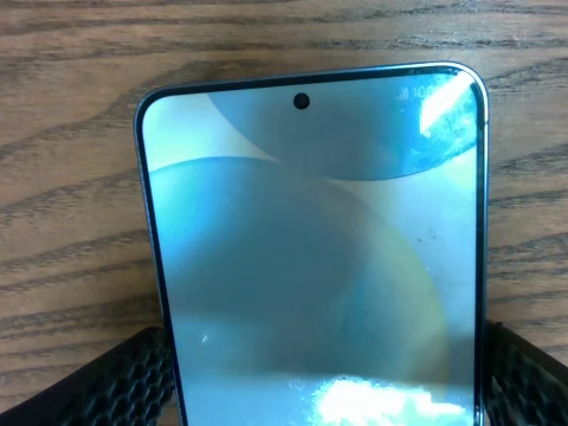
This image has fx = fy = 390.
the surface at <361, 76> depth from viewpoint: 8 cm
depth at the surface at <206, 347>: 9 cm
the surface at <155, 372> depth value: 9 cm
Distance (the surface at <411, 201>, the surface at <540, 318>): 5 cm
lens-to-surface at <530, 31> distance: 8 cm
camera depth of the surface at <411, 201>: 8 cm
